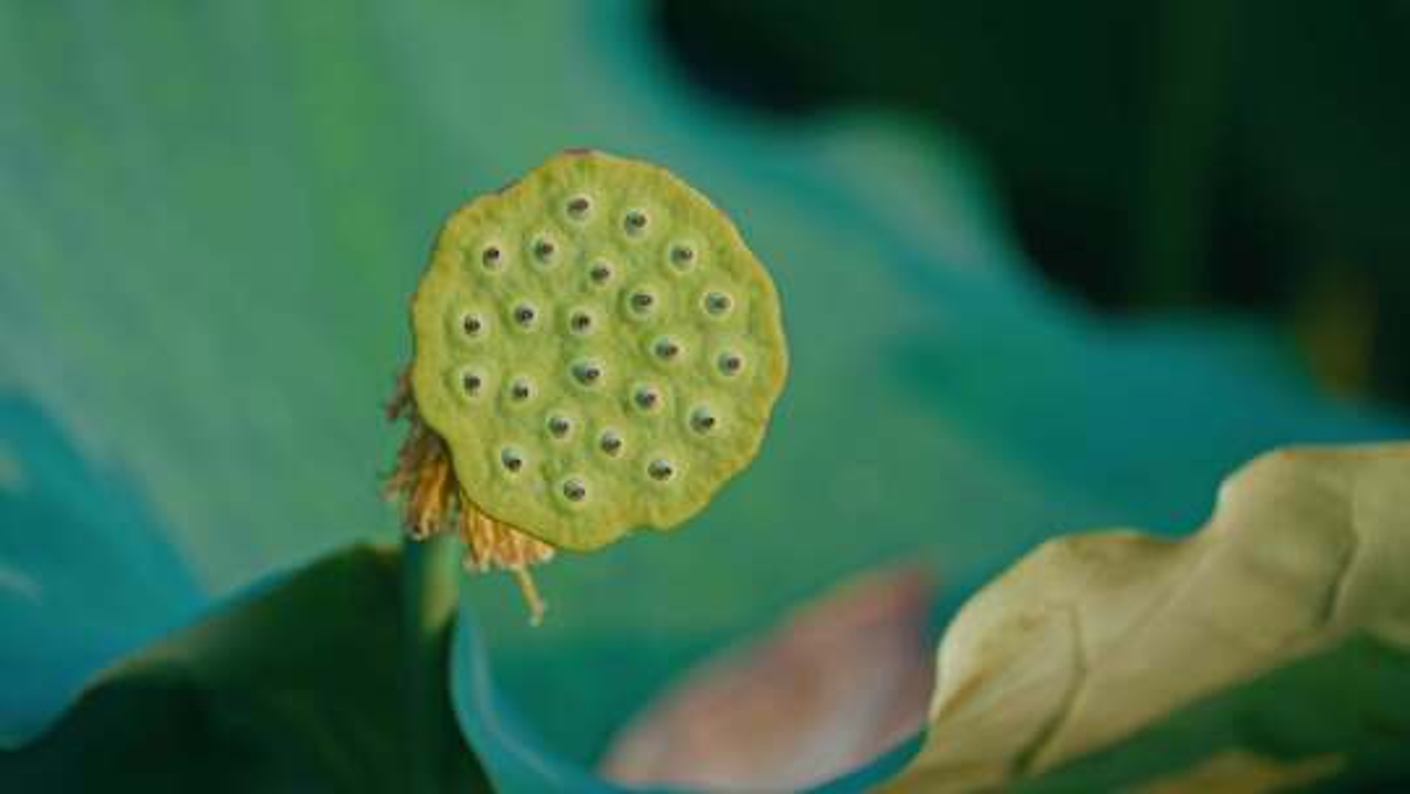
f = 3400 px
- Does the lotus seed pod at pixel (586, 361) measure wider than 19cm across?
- No
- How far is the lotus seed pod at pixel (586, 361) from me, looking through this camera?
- 75.2cm
